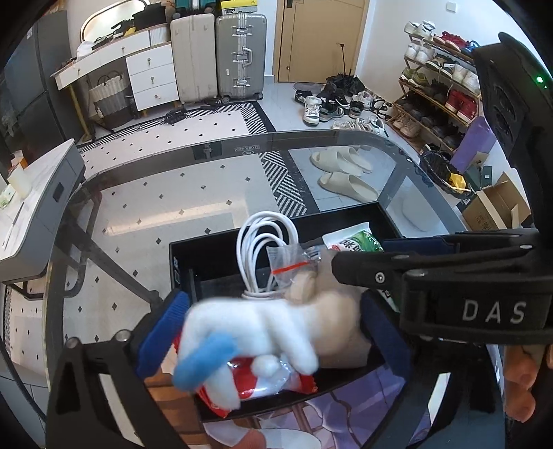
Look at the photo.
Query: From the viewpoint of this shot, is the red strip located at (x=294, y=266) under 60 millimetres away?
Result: no
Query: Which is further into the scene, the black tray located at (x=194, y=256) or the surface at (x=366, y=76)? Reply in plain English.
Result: Between the black tray located at (x=194, y=256) and the surface at (x=366, y=76), the one lying at greater depth is the surface at (x=366, y=76).
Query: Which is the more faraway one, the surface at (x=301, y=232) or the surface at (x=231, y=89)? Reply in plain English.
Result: When the surface at (x=301, y=232) and the surface at (x=231, y=89) are compared by camera distance, the farther is the surface at (x=231, y=89).
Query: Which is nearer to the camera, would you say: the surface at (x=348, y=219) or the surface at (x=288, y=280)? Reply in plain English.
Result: Between the surface at (x=348, y=219) and the surface at (x=288, y=280), the one more in the foreground is the surface at (x=288, y=280).
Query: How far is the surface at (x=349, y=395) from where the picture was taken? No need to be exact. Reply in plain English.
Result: The camera depth at the surface at (x=349, y=395) is 139 millimetres.
